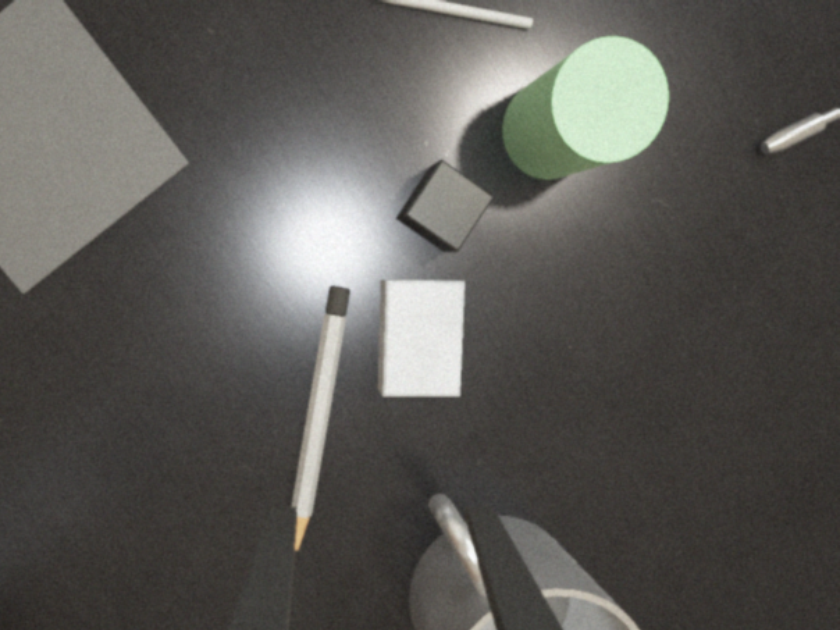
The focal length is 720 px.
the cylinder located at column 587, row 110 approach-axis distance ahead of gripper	15.9 cm
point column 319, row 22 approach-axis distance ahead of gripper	22.6 cm
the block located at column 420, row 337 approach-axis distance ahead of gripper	17.4 cm
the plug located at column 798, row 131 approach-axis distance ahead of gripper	22.2 cm
